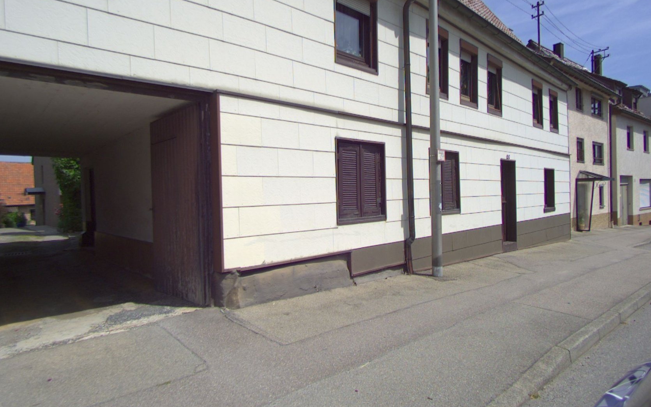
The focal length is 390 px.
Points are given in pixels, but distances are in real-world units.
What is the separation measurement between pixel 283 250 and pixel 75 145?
5.70 metres

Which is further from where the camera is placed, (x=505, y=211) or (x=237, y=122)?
(x=505, y=211)

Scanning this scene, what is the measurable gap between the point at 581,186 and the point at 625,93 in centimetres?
1090

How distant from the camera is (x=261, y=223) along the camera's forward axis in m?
4.74

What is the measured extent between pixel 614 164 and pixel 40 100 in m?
25.5

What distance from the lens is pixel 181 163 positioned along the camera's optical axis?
472 cm

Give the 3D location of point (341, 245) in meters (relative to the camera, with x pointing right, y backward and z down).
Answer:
(0.23, -5.74, 0.60)

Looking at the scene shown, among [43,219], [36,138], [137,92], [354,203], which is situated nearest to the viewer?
[137,92]

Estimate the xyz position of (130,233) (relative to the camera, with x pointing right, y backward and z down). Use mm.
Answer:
(-3619, -6997, 539)

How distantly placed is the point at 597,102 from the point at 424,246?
18713mm

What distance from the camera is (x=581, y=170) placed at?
1827 cm

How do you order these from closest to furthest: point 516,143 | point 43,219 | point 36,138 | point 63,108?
point 63,108, point 36,138, point 516,143, point 43,219

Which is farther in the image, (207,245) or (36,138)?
(36,138)

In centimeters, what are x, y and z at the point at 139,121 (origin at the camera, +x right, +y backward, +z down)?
(-286, -582, -121)

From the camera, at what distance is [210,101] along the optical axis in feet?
14.2

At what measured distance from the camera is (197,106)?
4.43 m

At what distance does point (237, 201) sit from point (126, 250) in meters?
3.75

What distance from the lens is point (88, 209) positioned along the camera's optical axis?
31.8 ft

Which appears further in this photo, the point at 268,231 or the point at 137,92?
the point at 268,231

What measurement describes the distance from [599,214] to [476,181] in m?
15.3

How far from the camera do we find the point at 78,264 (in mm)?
7583

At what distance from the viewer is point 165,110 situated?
516 centimetres

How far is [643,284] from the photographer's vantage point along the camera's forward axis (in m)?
6.83
